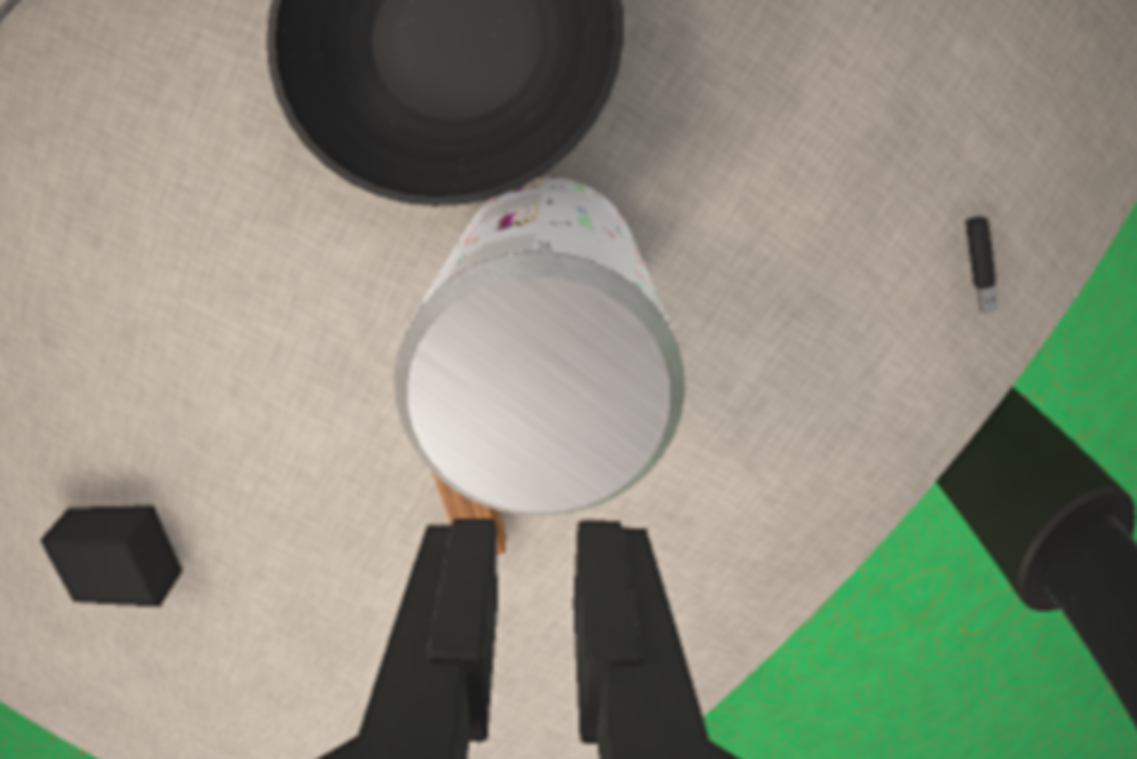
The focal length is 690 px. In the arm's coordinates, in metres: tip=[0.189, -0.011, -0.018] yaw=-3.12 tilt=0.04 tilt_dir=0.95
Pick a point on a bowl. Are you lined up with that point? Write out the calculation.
Bowl: at (444, 34)
Spot straight below the gripper: (545, 384)
Offset right in the picture ≈ -0.039 m
Offset up in the picture ≈ 0.081 m
Picture right, in the arm's axes = (cos(yaw), sin(yaw)) = (cos(-3.12), sin(-3.12)) = (-1.000, -0.022)
Picture up, in the arm's axes = (-sin(yaw), cos(yaw)) = (0.022, -1.000)
Move = offset right × picture right + offset up × picture up = -0.039 × (-1.000, -0.022) + 0.081 × (0.022, -1.000) = (0.041, -0.080) m
New position = tip + move = (0.189, -0.011) + (0.041, -0.080) = (0.230, -0.091) m
Length of the move = √(0.041² + (-0.080)²) = 0.090 m
Lined up (within 0.02 m)? 0.090 ≥ 0.02, so no
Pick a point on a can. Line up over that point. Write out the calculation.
Can: at (540, 357)
Spot straight below the gripper: (545, 384)
Offset right in the picture ≈ -0.001 m
Offset up in the picture ≈ 0.006 m
Picture right, in the arm's axes = (cos(yaw), sin(yaw)) = (cos(-3.12), sin(-3.12)) = (-1.000, -0.022)
Picture up, in the arm's axes = (-sin(yaw), cos(yaw)) = (0.022, -1.000)
Move = offset right × picture right + offset up × picture up = -0.001 × (-1.000, -0.022) + 0.006 × (0.022, -1.000) = (0.001, -0.006) m
New position = tip + move = (0.189, -0.011) + (0.001, -0.006) = (0.190, -0.017) m
Length of the move = √(0.001² + (-0.006)²) = 0.006 m
Lined up before moving (within 0.02 m)? 0.006 < 0.02, so yes
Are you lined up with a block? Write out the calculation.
Block: at (112, 555)
Spot straight below the gripper: (545, 384)
Offset right in the picture ≈ -0.217 m
Offset up in the picture ≈ -0.139 m
Picture right, in the arm's axes = (cos(yaw), sin(yaw)) = (cos(-3.12), sin(-3.12)) = (-1.000, -0.022)
Picture up, in the arm's axes = (-sin(yaw), cos(yaw)) = (0.022, -1.000)
Move = offset right × picture right + offset up × picture up = -0.217 × (-1.000, -0.022) + (-0.139) × (0.022, -1.000) = (0.214, 0.144) m
New position = tip + move = (0.189, -0.011) + (0.214, 0.144) = (0.403, 0.133) m
Length of the move = √(0.214² + 0.144²) = 0.258 m
Lined up (within 0.02 m)? 0.258 ≥ 0.02, so no
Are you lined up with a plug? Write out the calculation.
Plug: at (981, 263)
Spot straight below the gripper: (545, 384)
Offset right in the picture ≈ 0.178 m
Offset up in the picture ≈ 0.010 m
Picture right, in the arm's axes = (cos(yaw), sin(yaw)) = (cos(-3.12), sin(-3.12)) = (-1.000, -0.022)
Picture up, in the arm's axes = (-sin(yaw), cos(yaw)) = (0.022, -1.000)
Move = offset right × picture right + offset up × picture up = 0.178 × (-1.000, -0.022) + 0.010 × (0.022, -1.000) = (-0.178, -0.014) m
New position = tip + move = (0.189, -0.011) + (-0.178, -0.014) = (0.011, -0.025) m
Length of the move = √((-0.178)² + (-0.014)²) = 0.179 m
Lined up (within 0.02 m)? 0.179 ≥ 0.02, so no
